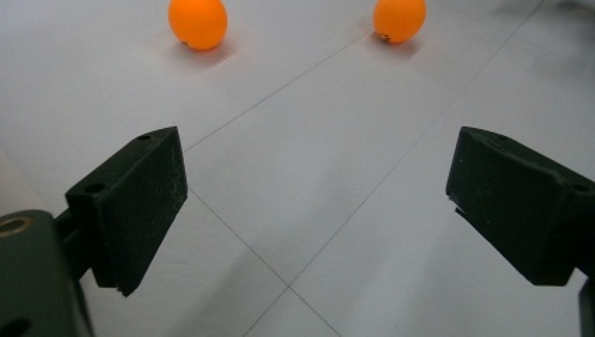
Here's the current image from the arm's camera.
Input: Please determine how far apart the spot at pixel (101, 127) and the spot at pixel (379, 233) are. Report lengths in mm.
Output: Around 166 millimeters.
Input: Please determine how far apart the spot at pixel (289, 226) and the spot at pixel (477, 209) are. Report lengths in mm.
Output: Around 87 millimeters.
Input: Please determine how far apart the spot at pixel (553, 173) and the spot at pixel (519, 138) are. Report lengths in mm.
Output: Around 169 millimeters.
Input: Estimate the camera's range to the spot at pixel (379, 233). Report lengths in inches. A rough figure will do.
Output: Around 6 inches.
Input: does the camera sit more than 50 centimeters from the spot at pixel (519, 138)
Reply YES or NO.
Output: NO.
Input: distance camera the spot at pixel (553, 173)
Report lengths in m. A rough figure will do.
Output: Around 0.06 meters.
